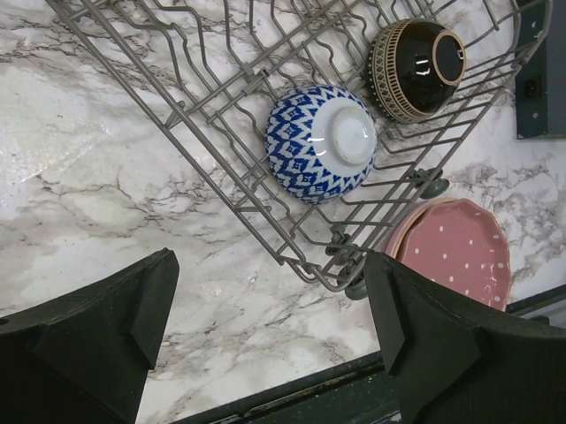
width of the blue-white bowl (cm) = 10
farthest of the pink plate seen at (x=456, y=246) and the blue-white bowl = pink plate
